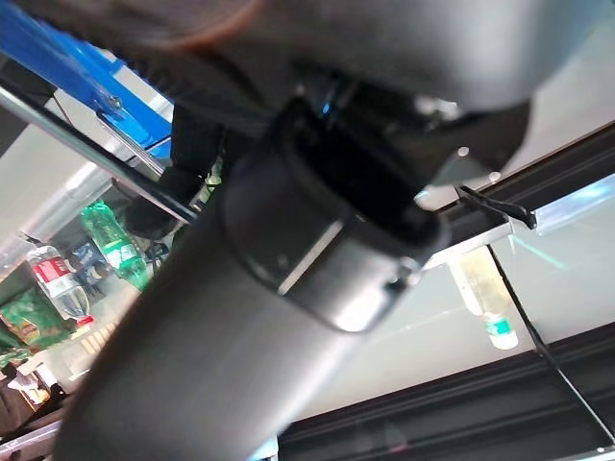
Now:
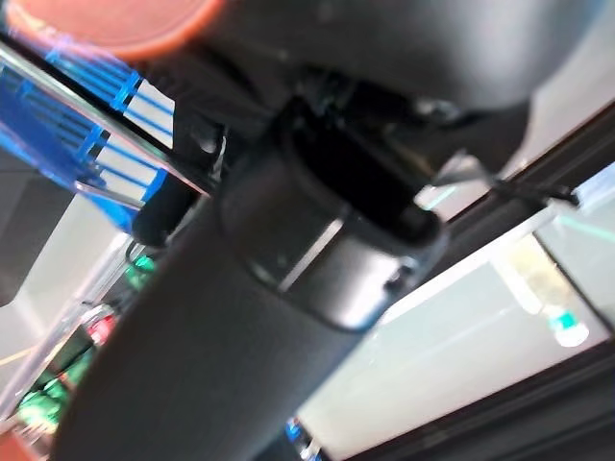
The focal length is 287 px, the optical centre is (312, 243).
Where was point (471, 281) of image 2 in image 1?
[425, 280]
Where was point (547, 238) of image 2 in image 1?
[498, 252]
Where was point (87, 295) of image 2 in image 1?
[34, 232]
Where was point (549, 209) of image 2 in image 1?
[506, 226]
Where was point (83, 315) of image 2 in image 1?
[27, 253]
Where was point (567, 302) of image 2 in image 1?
[505, 311]
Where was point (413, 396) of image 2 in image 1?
[353, 376]
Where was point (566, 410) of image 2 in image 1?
[484, 406]
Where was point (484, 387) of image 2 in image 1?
[418, 376]
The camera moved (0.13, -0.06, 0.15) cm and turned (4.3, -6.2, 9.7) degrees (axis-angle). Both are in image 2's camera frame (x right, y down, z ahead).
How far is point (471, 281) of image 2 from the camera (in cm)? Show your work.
Match in image 1: (425, 280)
Lens distortion: small
Without the rotation = (425, 280) rotated by (-4.3, 6.2, -9.7) degrees = (471, 281)
Shift in x = 471 − 471 = 0 px, too small to triangulate
Depth by eye ≈ 67.1 cm
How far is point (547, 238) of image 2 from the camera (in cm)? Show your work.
Match in image 1: (498, 252)
Lens distortion: small
Without the rotation = (498, 252) rotated by (-4.3, 6.2, -9.7) degrees = (546, 238)
Shift in x = 546 − 547 = -1 px, too small to triangulate
Depth by eye ≈ 60.6 cm
